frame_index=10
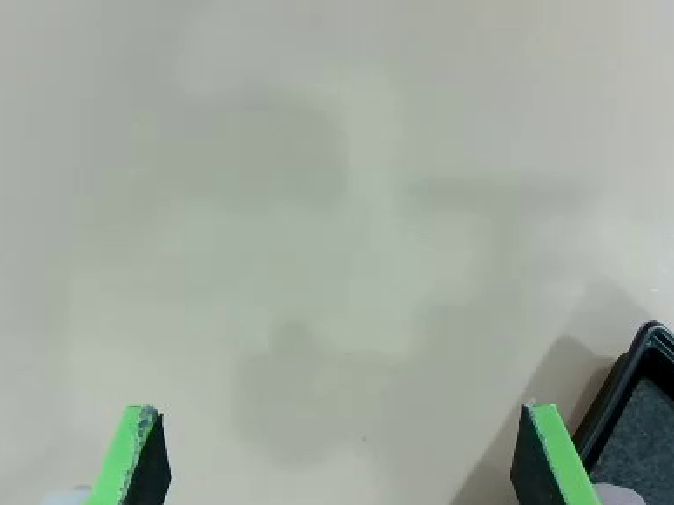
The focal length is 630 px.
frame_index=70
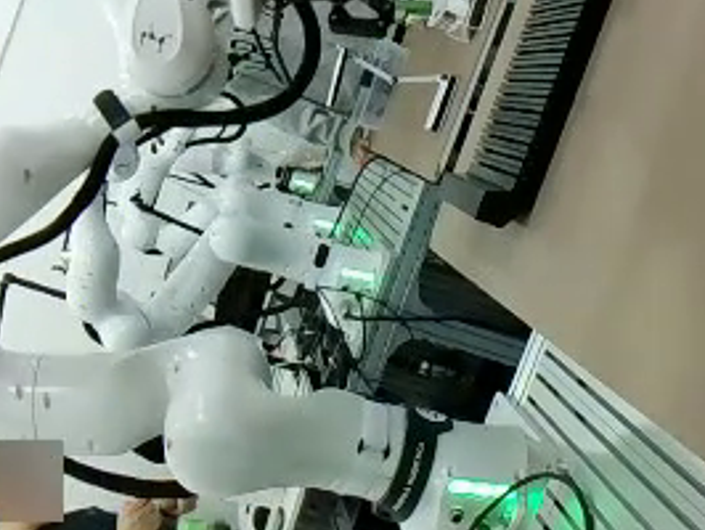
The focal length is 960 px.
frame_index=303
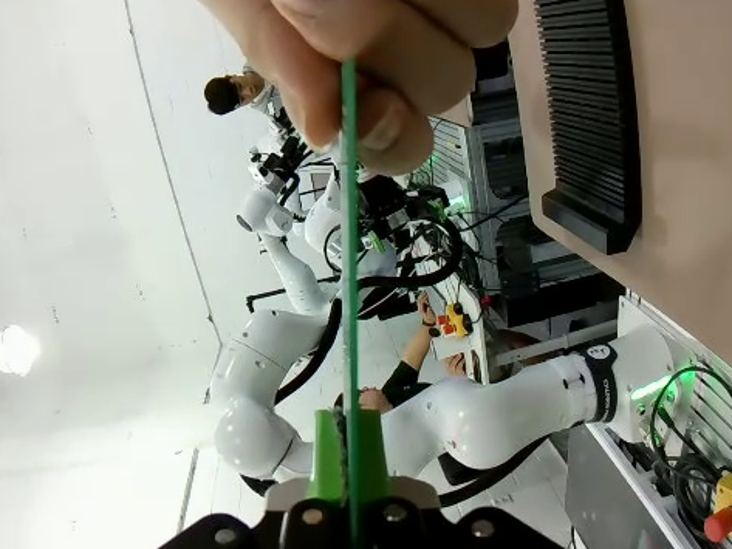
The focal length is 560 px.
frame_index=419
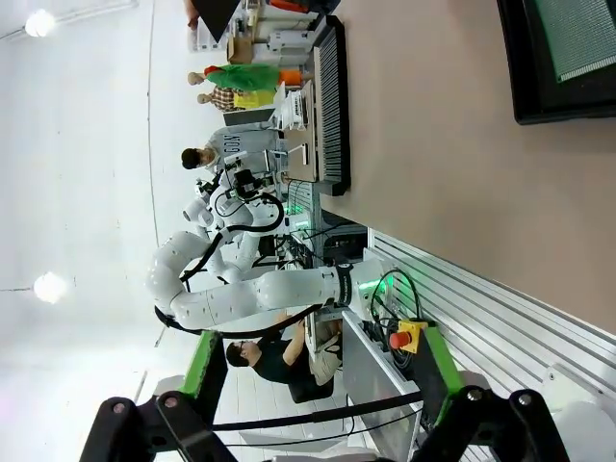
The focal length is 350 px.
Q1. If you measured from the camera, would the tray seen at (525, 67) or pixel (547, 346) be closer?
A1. The tray seen at (525, 67) is in front.

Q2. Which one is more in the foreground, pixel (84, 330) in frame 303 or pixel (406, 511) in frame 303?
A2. That's pixel (406, 511) in frame 303.

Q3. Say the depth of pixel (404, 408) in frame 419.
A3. Its depth is about 805 millimetres.

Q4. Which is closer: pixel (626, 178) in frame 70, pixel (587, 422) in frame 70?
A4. That would be pixel (626, 178) in frame 70.

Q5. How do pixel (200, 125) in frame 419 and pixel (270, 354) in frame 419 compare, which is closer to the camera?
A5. Pixel (270, 354) in frame 419, by the look of it.

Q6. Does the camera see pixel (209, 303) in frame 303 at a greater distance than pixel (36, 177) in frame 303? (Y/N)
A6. Y

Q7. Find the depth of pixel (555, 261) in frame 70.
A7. It's about 773 millimetres away.

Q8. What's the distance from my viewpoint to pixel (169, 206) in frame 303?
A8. 4917 millimetres.

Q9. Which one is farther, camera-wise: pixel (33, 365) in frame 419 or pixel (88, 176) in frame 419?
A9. Farther: pixel (88, 176) in frame 419

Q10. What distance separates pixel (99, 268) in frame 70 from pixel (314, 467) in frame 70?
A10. Around 1173 millimetres.

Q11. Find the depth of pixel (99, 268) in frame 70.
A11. Close to 2028 millimetres.

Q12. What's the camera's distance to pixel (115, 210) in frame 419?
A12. Roughly 4770 millimetres from the viewpoint.

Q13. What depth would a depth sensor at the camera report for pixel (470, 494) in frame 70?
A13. Pixel (470, 494) in frame 70 sits about 991 millimetres away.

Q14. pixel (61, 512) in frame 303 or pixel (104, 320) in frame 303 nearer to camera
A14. That would be pixel (61, 512) in frame 303.

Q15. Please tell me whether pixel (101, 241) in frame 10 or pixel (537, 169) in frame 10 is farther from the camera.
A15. Pixel (537, 169) in frame 10 is more distant.

